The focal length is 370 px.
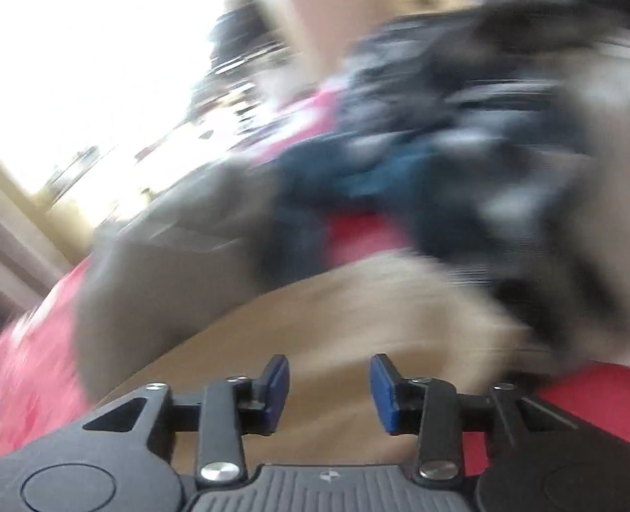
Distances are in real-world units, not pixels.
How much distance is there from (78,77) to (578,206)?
8.987ft

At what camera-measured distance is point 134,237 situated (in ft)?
0.95

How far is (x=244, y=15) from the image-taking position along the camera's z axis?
5.037 feet

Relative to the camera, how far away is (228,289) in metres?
0.28

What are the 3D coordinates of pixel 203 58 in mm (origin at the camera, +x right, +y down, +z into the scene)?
(-601, -1049, 1723)

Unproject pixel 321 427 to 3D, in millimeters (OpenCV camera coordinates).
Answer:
(3, 106, 215)

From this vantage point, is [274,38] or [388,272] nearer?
[388,272]

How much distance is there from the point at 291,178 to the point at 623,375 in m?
0.36

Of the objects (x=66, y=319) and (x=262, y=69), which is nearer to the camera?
(x=66, y=319)

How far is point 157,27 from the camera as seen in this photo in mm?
1862

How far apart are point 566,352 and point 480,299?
0.07 meters

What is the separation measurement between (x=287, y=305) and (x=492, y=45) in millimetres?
246

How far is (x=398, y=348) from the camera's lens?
0.23m

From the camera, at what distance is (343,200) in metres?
0.38

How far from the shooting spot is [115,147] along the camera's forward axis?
194.9cm

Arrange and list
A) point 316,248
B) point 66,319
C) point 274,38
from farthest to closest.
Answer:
point 274,38
point 66,319
point 316,248

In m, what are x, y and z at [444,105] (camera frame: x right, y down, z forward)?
(0.093, -0.111, 0.245)

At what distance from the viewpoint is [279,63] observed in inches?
65.53

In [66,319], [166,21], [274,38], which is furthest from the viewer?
[166,21]

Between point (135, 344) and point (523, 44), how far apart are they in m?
0.37

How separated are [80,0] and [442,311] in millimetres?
2713

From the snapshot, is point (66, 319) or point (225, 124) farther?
point (225, 124)

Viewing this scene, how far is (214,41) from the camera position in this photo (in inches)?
64.82
